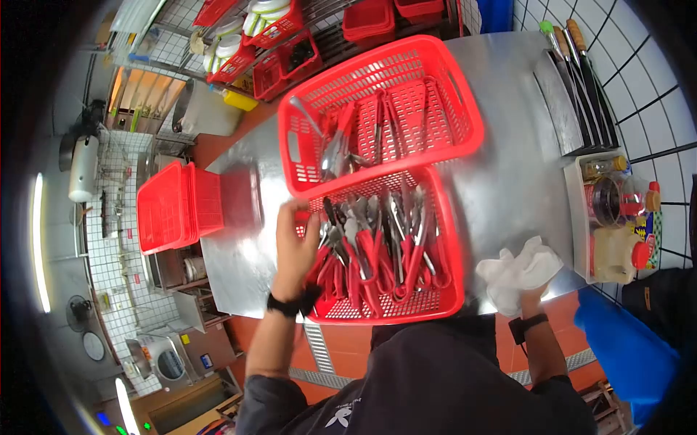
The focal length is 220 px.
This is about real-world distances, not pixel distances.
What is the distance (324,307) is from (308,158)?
420mm

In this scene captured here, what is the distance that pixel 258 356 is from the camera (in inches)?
12.23

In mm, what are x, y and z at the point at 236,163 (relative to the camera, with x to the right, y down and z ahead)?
(-610, -281, 876)

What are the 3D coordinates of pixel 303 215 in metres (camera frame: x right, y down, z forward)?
(-0.182, -0.027, 0.619)

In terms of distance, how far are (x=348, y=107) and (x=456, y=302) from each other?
57.1 centimetres

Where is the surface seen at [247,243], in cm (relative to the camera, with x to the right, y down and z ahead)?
(-51.0, 8.2, 84.4)

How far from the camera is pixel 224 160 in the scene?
901 mm

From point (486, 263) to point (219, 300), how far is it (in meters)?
1.277

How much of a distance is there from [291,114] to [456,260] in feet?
1.825

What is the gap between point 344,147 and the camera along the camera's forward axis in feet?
1.821

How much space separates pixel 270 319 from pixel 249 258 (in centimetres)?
62.1

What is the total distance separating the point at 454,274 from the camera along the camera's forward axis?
0.425 m

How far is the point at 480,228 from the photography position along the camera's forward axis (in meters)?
0.501

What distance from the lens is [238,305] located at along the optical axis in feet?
3.013

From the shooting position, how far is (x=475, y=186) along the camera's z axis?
49.8 centimetres

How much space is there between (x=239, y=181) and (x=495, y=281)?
3.360 feet

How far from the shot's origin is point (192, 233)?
0.715 metres

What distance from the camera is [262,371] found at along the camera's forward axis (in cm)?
30.7
